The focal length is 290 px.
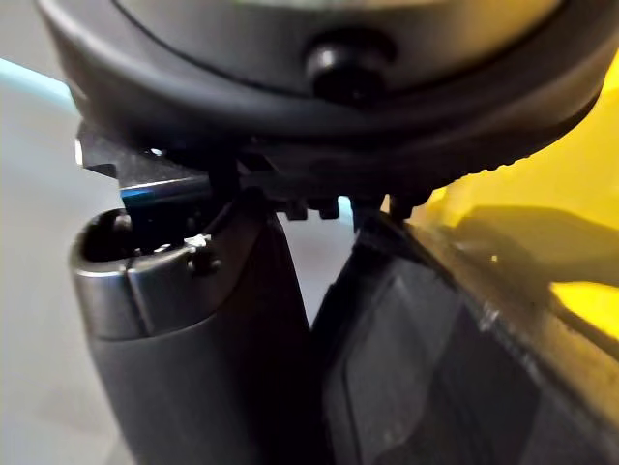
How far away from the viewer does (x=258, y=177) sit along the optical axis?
0.08 m

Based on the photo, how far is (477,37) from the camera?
0.148 feet

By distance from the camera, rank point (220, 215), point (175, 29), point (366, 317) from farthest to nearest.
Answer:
point (366, 317)
point (220, 215)
point (175, 29)

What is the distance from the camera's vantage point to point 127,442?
0.216 ft

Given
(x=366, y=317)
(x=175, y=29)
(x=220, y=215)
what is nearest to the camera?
(x=175, y=29)

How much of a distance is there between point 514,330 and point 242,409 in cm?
5.7

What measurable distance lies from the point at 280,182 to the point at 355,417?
6.9cm

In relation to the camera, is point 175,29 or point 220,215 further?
point 220,215

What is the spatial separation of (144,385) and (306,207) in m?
0.07

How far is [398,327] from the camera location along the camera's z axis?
78mm

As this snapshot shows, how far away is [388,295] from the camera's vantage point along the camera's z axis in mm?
84

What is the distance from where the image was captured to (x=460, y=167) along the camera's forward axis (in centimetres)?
7.3

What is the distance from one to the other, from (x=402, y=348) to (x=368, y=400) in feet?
0.06

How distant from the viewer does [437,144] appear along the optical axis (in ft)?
0.21

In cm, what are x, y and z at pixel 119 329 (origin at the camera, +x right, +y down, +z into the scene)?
(-3.9, 1.8, 5.8)

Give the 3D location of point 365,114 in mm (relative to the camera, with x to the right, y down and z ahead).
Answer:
(9, -23, 54)

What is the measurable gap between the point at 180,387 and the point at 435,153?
0.244 ft

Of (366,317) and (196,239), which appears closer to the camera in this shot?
(196,239)

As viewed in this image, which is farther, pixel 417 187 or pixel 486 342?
pixel 417 187

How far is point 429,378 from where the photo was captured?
65mm

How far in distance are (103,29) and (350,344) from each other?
0.09 metres

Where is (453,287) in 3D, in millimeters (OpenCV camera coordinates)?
(29, 10, 61)

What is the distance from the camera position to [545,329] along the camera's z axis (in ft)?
0.17
